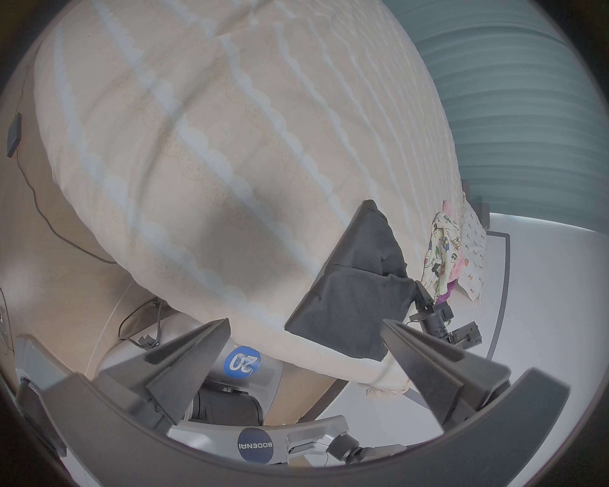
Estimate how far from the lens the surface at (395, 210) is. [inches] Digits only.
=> 11.4
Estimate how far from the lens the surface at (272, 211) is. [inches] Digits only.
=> 6.1
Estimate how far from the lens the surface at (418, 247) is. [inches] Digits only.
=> 15.5
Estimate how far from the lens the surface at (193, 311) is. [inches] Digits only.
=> 5.0
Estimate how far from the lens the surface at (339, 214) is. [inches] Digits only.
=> 8.1
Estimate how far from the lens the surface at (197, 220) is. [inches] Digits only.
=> 4.6
